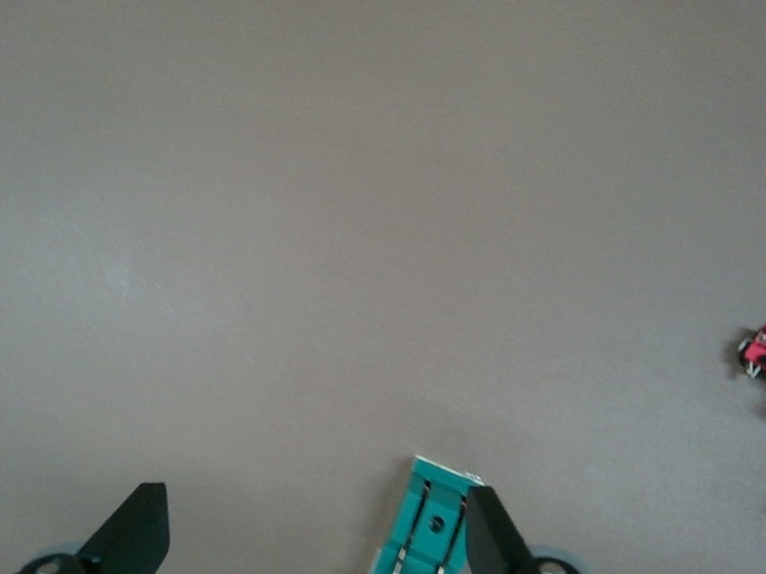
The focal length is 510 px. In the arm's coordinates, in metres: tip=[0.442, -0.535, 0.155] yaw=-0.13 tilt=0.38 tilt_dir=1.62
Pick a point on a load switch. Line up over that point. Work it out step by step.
Load switch: pixel (421, 552)
Going straight down, the gripper lands at: (354, 493)
Error right in the image ≈ 0.038 m
Error up in the image ≈ -0.028 m
Image right, in the arm's axes = (cos(yaw), sin(yaw)) = (cos(-0.13), sin(-0.13)) = (0.992, -0.130)
Image up, in the arm's axes = (-sin(yaw), cos(yaw)) = (0.130, 0.992)
Move = error right × image right + error up × image up = 0.038 × (0.992, -0.130) + (-0.028) × (0.130, 0.992) = (0.034, -0.033) m
New position = tip + move = (0.442, -0.535) + (0.034, -0.033) = (0.476, -0.568) m
Length of the move = √(0.034² + (-0.033)²) = 0.047 m
Already lined up (within 0.02 m)? 0.047 ≥ 0.02, so no
